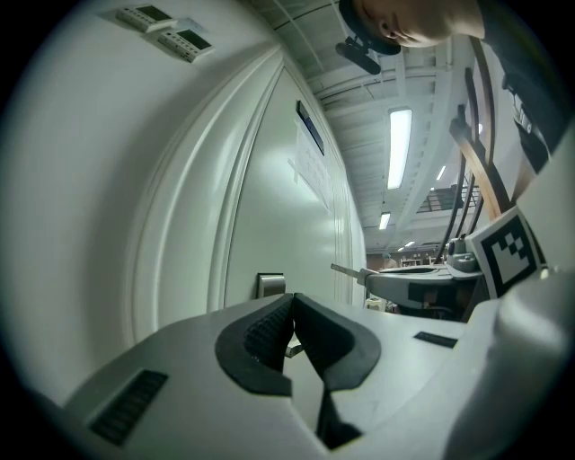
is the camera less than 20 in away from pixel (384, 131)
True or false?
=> False.
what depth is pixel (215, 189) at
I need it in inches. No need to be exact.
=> About 6 in.
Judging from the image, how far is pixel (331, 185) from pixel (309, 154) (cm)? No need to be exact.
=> About 28 cm.
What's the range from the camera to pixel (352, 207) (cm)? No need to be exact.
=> About 169 cm.
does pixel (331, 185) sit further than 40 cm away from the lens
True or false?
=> True.
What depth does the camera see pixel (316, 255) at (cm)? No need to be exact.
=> About 44 cm.
